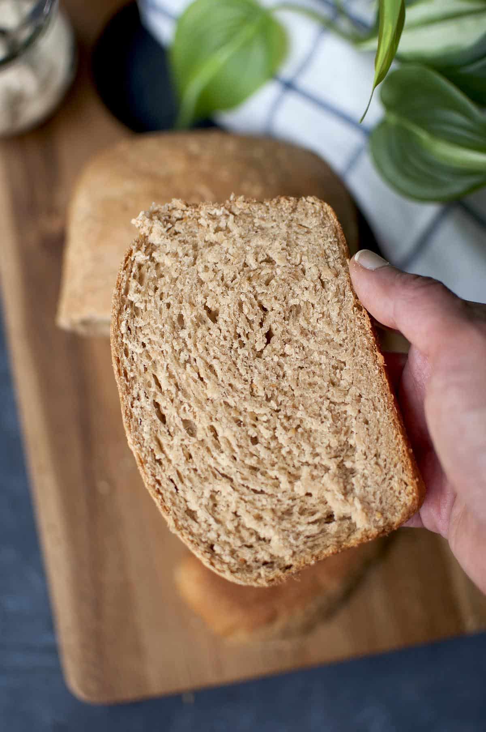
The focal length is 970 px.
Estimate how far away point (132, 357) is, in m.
0.315
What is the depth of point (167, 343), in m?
0.316
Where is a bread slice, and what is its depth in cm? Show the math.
Position in the image: (258, 388)
Endpoints: (199, 206), (310, 564)
Size in pixels = sqrt((310 - 199)^2 + (564 - 206)^2) = 375 px
Actual size ≈ 12.3 cm
Distance = focal length * actual size / size in pixels = 970 * 12.3 / 375 = 31.8 cm
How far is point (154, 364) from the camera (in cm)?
31.7
